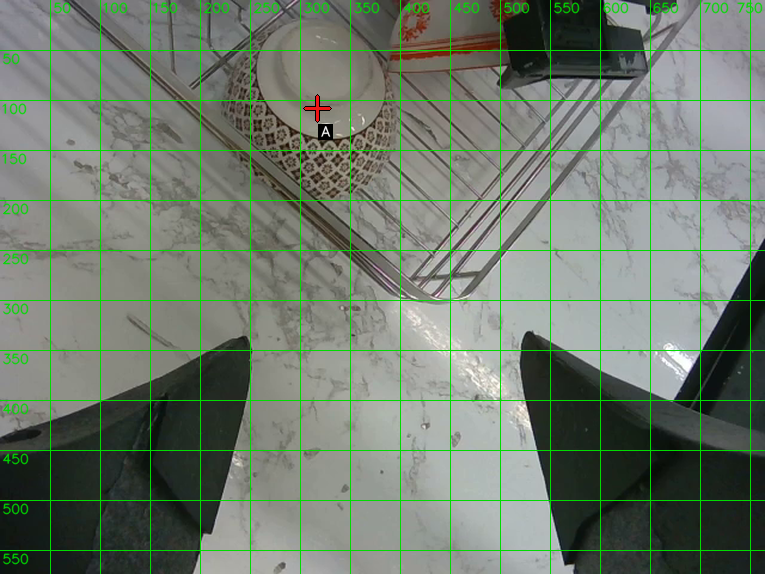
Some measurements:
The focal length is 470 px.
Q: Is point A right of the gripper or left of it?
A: Left, no doubt.
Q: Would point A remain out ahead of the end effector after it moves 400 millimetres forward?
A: no
